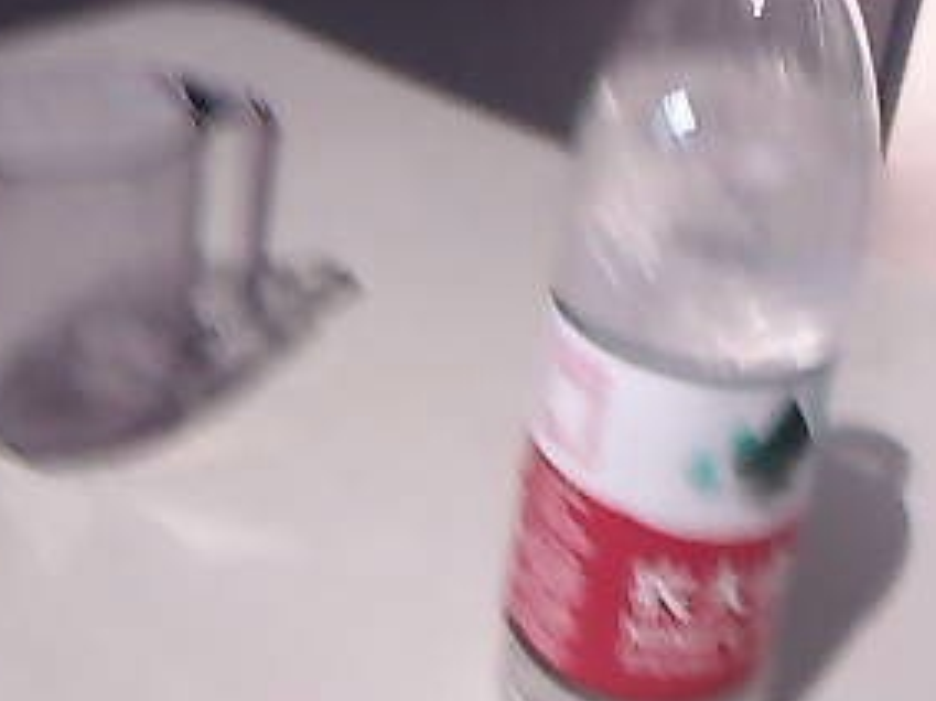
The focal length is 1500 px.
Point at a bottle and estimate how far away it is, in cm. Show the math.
Position in the image: (725, 127)
Edge pixels: (554, 285), (838, 332)
Size in pixels = √((838 − 554)² + (332 − 285)²) = 288 px
Real size ≈ 5.8 cm
Depth = focal length × real size / size in pixels = 1500 × 5.8 / 288 = 30.2 cm
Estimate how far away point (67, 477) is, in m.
0.449
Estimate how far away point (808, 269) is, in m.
0.296
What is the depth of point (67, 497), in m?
0.442
